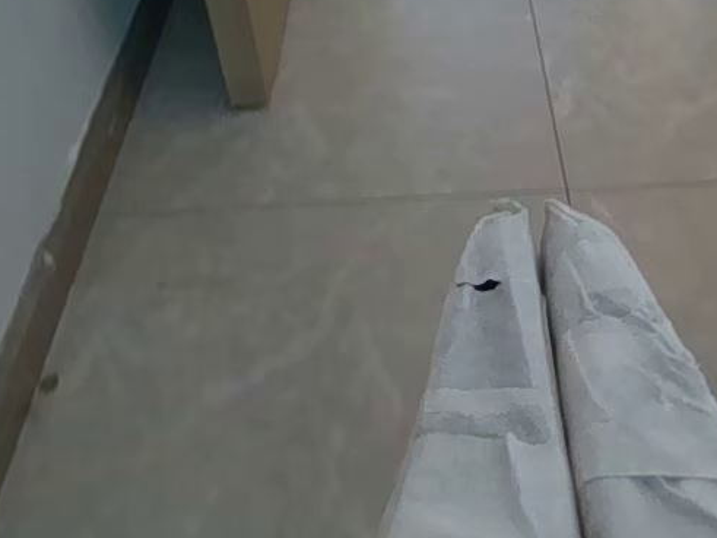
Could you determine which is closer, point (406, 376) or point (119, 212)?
point (406, 376)

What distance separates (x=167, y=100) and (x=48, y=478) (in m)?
0.651

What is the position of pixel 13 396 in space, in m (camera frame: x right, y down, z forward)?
(-0.341, 0.128, 0.990)

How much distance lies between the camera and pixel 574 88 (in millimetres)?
1358

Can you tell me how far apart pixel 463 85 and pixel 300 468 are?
68.3 centimetres

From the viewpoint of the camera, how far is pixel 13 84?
41.86 inches

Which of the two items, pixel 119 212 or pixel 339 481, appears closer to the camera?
pixel 339 481

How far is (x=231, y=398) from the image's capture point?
3.297 ft

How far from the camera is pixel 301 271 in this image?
113.4 cm

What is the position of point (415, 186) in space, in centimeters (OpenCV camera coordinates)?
(7.5, -10.5, 122.9)

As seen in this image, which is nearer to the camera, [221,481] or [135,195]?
[221,481]

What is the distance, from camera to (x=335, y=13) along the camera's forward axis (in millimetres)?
1575

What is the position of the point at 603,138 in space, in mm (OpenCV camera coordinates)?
(331, -175, 1264)

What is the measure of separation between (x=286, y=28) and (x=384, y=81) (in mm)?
228

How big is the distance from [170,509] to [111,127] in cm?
60.3

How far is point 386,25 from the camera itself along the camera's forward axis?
153.0cm

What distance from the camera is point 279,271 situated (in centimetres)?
113.8

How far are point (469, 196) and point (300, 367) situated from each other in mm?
330

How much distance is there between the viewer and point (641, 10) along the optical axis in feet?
4.922

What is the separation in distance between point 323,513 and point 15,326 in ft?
1.261

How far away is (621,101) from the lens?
1323 millimetres
